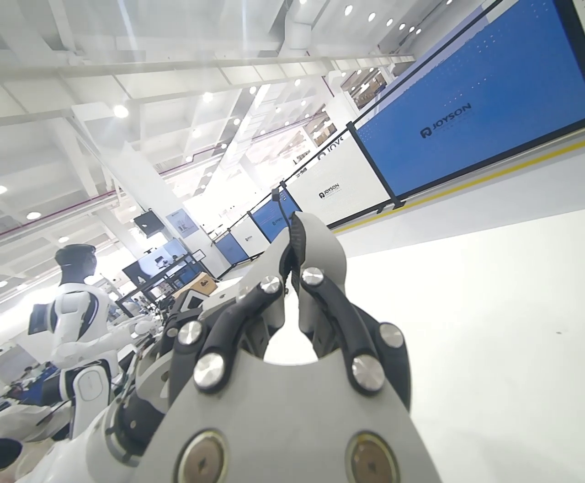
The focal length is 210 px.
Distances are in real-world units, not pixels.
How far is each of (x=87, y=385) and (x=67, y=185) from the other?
4287mm

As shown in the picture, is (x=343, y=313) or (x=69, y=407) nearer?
(x=343, y=313)

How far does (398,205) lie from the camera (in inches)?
99.34

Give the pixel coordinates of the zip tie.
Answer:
(276, 195)

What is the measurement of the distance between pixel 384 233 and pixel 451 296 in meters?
1.869

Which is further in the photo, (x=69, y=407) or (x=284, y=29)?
(x=284, y=29)

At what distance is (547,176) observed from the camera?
1.393 metres

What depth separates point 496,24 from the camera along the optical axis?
1432 mm

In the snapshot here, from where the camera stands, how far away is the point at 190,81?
3.345 meters

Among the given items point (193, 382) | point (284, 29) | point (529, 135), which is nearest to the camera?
point (193, 382)

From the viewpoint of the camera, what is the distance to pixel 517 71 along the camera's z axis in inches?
58.71

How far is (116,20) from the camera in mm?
2387

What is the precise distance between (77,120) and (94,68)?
69.3 centimetres

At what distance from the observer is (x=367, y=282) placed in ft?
1.581

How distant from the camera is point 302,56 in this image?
15.409ft

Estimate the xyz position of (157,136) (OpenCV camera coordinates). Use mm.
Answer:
(-2837, -1733, 3884)

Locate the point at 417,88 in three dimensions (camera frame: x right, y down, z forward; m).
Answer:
(1.015, -1.272, 1.865)

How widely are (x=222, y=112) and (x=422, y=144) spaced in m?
4.179
